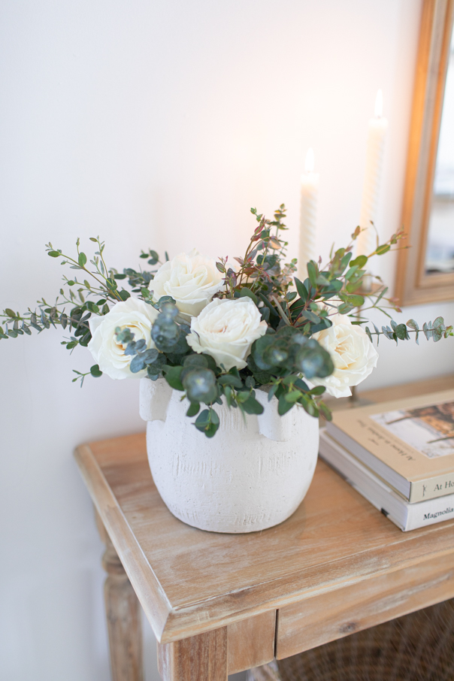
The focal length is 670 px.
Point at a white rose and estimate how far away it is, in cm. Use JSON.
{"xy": [346, 355], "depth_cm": 66.6}
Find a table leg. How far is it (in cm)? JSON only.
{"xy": [122, 615], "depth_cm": 96.5}
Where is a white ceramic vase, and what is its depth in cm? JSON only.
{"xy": [228, 461], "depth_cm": 71.3}
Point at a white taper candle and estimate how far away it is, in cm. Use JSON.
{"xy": [371, 179], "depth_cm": 89.8}
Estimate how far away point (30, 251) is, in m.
0.862
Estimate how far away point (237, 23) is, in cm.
87.9
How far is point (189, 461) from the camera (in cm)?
72.7
